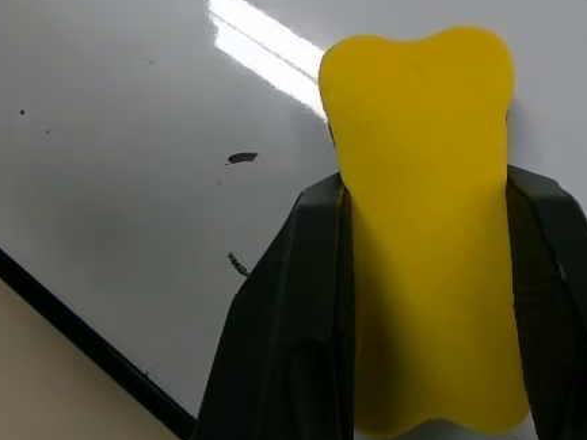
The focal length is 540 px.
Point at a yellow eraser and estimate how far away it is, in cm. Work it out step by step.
Pixel: (424, 225)
Endpoints: (414, 40), (432, 419)
Size in the image = √((432 − 414)² + (419 − 40)²) = 379 px
Actual size ≈ 6.4 cm
Depth = focal length × actual size / size in the image = 540 × 6.4 / 379 = 9.1 cm
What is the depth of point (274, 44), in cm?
12.1
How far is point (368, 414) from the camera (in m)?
0.087
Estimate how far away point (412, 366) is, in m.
0.085
